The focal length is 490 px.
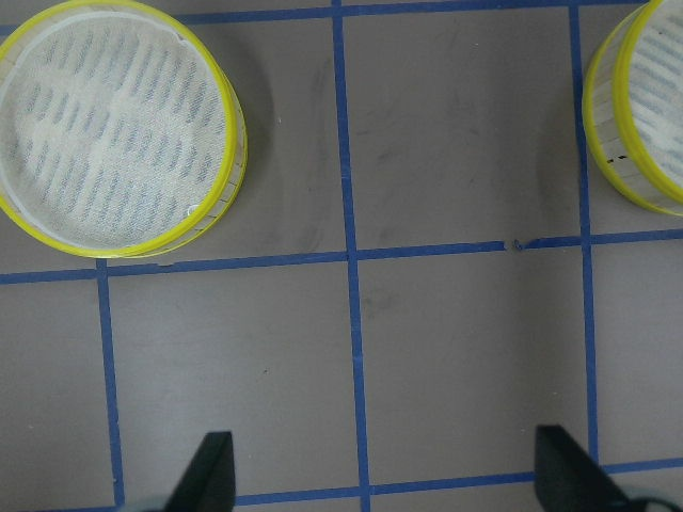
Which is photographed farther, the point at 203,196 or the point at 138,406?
the point at 138,406

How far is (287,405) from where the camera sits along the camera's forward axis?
49.3 cm

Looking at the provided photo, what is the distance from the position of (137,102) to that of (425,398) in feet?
1.294

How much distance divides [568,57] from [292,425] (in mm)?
460

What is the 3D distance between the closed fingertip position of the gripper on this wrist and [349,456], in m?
0.368

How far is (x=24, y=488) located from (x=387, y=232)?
0.443 m

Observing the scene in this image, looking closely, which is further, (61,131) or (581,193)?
(581,193)

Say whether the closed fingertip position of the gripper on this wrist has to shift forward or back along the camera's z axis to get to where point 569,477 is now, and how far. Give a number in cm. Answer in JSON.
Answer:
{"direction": "back", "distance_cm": 3.8}

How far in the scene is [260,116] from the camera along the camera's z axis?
1.572 ft

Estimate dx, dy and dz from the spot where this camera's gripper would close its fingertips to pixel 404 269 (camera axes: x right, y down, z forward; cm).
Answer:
(4.6, -4.3, 33.3)

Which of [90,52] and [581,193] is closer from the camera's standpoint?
[90,52]

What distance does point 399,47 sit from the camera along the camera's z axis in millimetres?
482

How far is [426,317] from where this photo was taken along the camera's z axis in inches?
19.50

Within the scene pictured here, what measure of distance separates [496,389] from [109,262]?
406 millimetres

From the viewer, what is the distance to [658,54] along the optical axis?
0.467 metres

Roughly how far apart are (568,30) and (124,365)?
0.551 m

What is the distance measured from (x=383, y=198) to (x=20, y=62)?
0.343 metres

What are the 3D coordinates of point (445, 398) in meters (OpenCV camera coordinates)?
(0.099, 0.148, 0.500)

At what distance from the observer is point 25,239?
0.474 m

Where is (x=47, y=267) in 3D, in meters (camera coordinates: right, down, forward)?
(-0.291, 0.014, 0.477)

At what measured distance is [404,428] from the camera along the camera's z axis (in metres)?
0.499

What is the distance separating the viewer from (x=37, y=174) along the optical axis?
17.16 inches

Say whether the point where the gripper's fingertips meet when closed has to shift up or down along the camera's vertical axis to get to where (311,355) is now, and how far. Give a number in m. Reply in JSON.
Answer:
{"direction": "down", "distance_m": 0.043}

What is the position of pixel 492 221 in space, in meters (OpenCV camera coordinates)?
(0.145, -0.031, 0.494)

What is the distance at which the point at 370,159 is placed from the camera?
0.486 m
